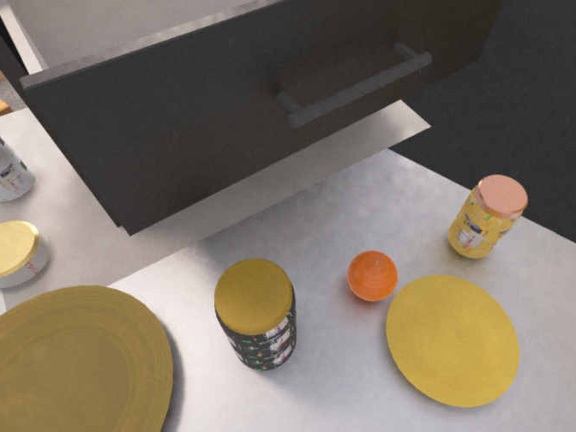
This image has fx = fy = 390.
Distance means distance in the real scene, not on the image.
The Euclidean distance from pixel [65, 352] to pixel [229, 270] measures 10.0 inches.
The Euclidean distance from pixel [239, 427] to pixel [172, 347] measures 4.8 inches.
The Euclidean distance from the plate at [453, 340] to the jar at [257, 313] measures 10.4 inches.
